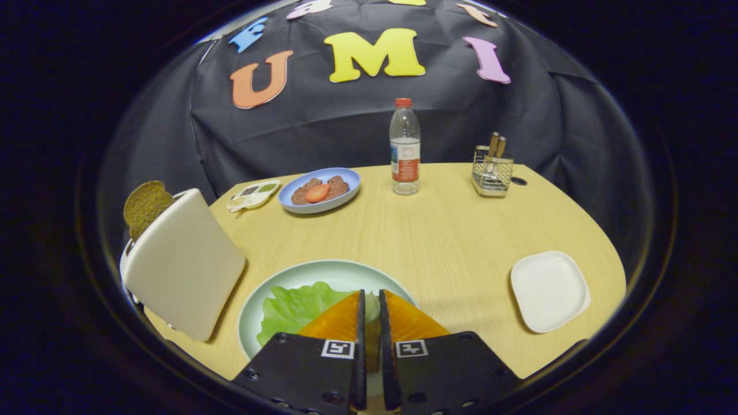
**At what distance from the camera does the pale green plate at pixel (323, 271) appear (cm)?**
Its depth is about 22.7cm.

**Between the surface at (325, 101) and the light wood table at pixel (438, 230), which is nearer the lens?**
The nearer one is the light wood table at pixel (438, 230).

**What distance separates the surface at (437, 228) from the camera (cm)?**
I'd say 30.5cm.

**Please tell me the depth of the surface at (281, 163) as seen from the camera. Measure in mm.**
708mm or so.

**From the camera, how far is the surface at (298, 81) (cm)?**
51.2cm.

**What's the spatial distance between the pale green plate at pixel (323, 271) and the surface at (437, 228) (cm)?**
The distance is about 20.1cm.

